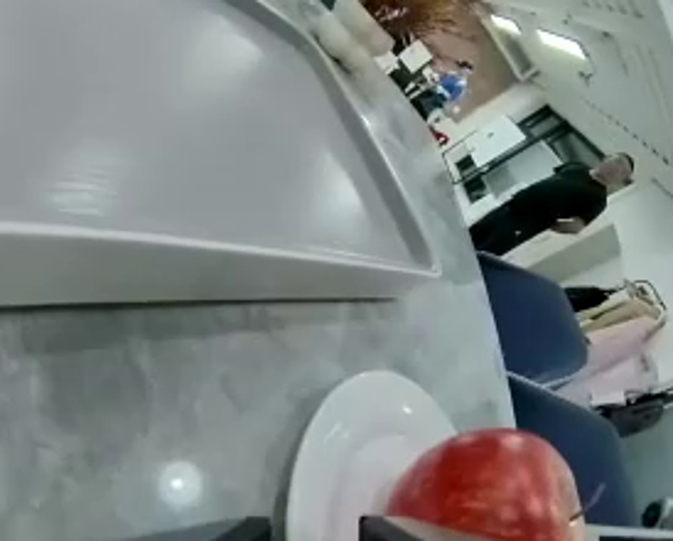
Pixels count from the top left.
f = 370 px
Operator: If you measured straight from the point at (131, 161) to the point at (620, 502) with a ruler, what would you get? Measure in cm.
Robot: ~65.6 centimetres
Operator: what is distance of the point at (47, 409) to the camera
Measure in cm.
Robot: ~6.8 centimetres
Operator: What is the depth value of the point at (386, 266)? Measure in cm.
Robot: ~18.3 centimetres
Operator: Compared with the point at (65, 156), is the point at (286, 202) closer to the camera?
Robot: no
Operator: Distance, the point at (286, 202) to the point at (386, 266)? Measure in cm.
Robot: ~5.9 centimetres
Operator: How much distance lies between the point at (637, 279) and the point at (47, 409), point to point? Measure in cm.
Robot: ~432.7 centimetres
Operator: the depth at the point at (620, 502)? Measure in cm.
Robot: ~39.3 centimetres
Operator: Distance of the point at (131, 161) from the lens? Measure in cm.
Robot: ~12.2 centimetres
